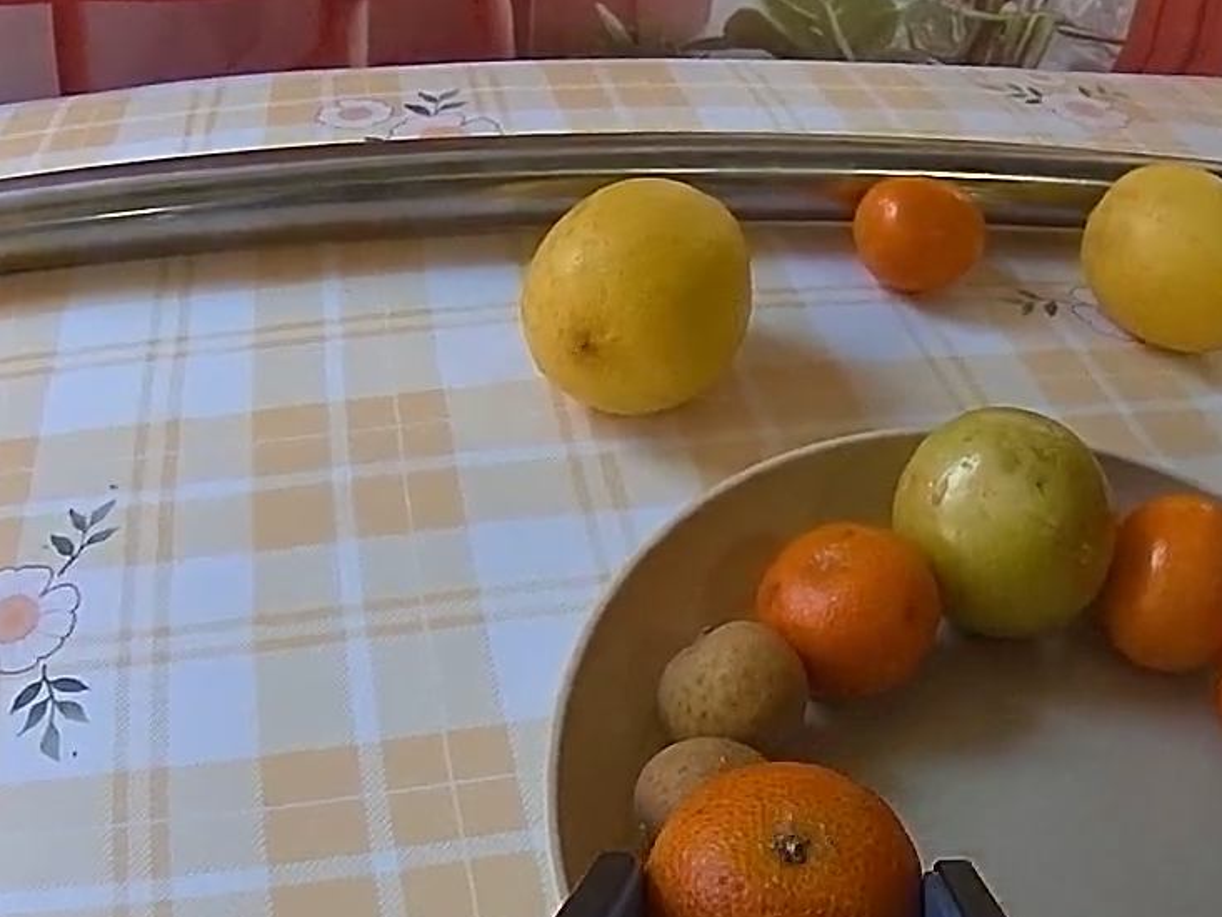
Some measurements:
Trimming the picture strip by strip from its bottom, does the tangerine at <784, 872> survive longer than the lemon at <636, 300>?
no

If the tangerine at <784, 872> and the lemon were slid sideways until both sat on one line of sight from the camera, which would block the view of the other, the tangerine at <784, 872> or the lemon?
the tangerine

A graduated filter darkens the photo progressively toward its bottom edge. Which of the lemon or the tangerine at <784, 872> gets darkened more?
the tangerine

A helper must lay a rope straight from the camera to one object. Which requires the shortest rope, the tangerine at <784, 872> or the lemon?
the tangerine

